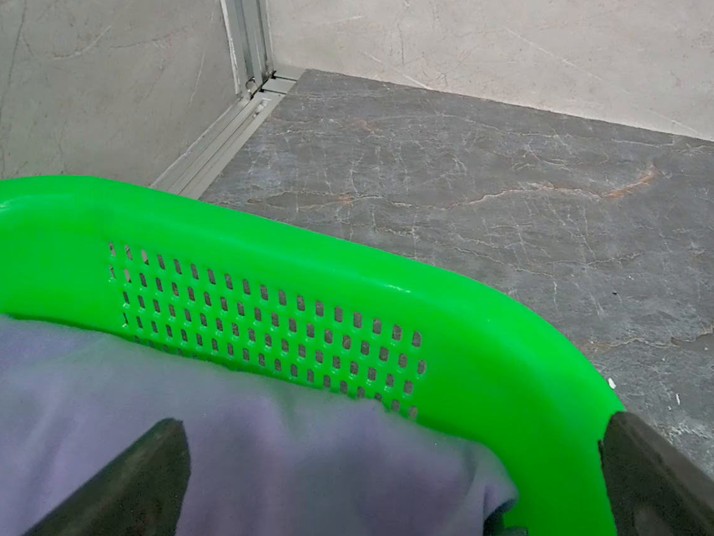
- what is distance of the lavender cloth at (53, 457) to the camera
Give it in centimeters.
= 14.7
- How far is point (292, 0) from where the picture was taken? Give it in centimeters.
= 44.0
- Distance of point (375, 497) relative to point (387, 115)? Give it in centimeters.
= 31.8
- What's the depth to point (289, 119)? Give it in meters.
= 0.380
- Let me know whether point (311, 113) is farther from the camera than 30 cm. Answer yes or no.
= yes
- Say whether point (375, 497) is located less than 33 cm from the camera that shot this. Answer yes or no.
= yes
